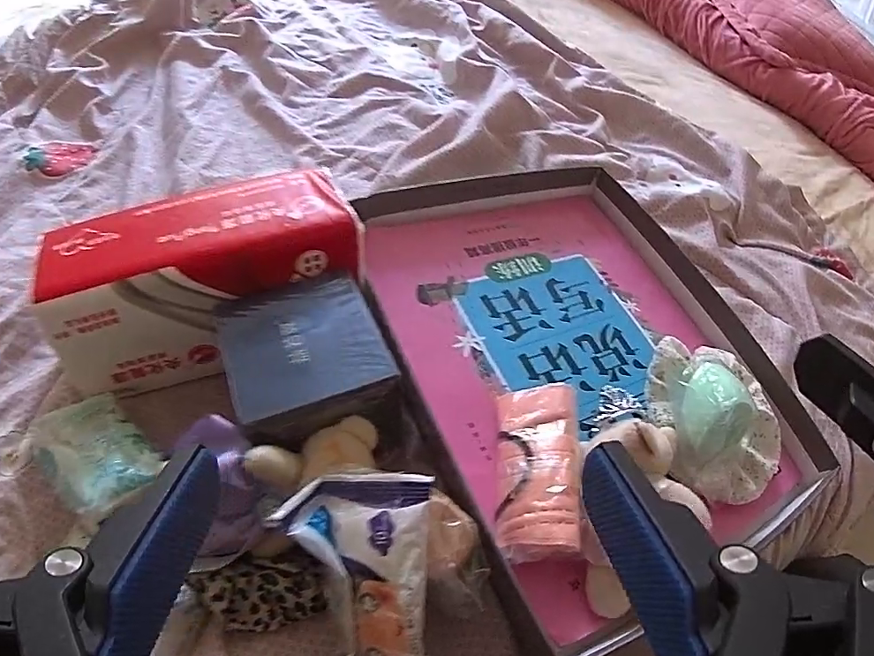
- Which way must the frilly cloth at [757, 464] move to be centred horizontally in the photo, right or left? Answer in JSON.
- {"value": "left"}
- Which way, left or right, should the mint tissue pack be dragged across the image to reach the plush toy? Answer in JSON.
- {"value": "right"}
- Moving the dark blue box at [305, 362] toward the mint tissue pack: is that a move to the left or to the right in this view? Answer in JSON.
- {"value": "left"}
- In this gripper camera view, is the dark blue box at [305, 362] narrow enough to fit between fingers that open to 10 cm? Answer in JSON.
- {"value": true}
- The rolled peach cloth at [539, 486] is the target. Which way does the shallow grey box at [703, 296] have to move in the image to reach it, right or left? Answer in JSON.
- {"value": "left"}
